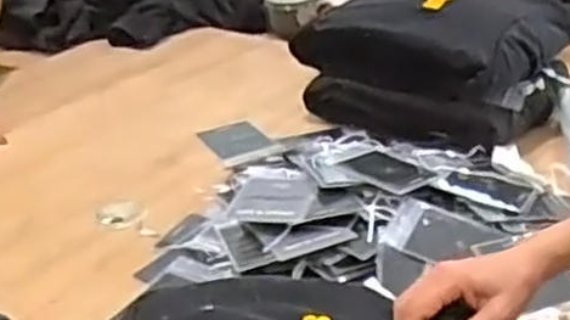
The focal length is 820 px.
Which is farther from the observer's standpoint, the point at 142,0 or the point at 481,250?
the point at 142,0

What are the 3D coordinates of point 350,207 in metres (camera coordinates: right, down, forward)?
(0.072, 0.052, 0.898)

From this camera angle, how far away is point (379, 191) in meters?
0.913

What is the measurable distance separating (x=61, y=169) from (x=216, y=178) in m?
0.236

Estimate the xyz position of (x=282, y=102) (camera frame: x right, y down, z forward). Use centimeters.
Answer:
(-0.1, -8.2, 123.1)

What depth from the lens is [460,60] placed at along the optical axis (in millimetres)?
1035

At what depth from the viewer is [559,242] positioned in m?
0.621

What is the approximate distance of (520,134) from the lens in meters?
1.082

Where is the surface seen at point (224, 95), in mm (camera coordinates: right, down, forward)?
(-87, -94, 1272)

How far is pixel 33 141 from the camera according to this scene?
3.937 ft

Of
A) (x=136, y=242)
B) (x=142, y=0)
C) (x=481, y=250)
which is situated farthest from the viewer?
(x=142, y=0)

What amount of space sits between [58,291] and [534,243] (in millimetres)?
506

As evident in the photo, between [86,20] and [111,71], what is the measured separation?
0.227 metres

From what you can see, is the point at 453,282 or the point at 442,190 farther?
the point at 442,190

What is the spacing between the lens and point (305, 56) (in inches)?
46.13

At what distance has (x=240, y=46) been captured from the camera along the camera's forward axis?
4.706ft

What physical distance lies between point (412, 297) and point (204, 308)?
0.163 meters

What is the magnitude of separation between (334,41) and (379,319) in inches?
22.53

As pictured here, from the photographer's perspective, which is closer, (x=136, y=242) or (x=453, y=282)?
(x=453, y=282)

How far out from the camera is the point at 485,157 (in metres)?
1.034

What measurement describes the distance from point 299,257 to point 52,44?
0.921m

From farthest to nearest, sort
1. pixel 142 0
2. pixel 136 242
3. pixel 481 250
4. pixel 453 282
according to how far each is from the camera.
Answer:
pixel 142 0
pixel 136 242
pixel 481 250
pixel 453 282

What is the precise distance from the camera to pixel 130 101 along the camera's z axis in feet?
4.212
